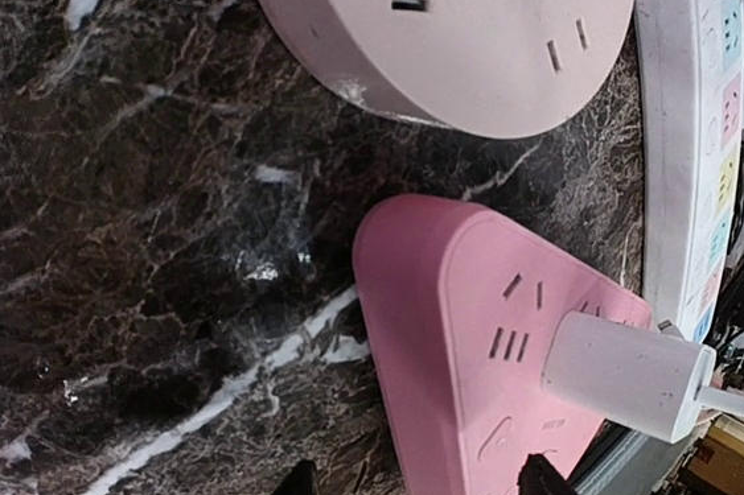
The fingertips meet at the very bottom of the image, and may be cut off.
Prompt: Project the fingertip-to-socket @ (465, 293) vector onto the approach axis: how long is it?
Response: Along the tool axis, the socket @ (465, 293) sits beyond the tool tip by 0.019 m.

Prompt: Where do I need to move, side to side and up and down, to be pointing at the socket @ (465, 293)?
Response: Aiming the tool tip at the socket @ (465, 293) without moving forward requires 0.009 m to the right and 0.038 m up.

